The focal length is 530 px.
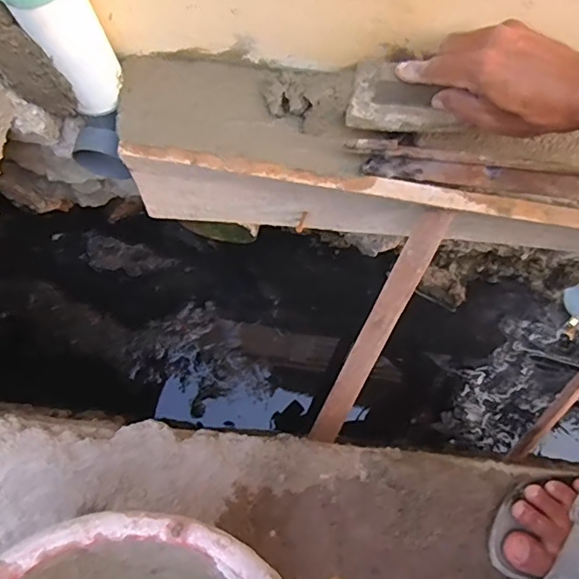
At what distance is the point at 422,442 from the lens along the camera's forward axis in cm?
81.9

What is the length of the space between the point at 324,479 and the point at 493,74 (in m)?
0.369

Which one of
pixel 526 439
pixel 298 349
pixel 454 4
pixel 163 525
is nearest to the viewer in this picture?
pixel 163 525

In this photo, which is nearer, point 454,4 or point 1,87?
point 454,4

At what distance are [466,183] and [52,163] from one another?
0.499 m

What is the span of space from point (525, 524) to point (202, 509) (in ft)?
0.939

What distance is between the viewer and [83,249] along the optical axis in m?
0.893

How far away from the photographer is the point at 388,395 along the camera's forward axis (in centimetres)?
152.9

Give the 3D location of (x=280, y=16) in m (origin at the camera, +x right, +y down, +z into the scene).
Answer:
(-0.008, -0.232, 0.449)

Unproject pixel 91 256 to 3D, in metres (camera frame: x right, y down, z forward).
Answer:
(-0.333, -0.055, 0.890)

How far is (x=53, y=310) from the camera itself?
33.69 inches

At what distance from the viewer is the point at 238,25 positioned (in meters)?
0.464

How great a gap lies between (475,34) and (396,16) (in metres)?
0.066

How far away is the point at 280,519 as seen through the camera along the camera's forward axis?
1.593 ft

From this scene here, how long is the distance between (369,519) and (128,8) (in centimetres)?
50.8

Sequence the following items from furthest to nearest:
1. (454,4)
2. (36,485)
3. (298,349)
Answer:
(298,349) → (36,485) → (454,4)

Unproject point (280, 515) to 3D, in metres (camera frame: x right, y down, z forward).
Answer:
(-0.008, 0.208, 0.486)

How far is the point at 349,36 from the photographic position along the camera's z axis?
1.513ft

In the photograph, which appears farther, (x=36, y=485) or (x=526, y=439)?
(x=526, y=439)

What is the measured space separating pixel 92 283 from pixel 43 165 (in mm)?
259

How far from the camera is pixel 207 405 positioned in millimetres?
834

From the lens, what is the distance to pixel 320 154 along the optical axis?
50.1cm

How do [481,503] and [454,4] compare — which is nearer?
[454,4]
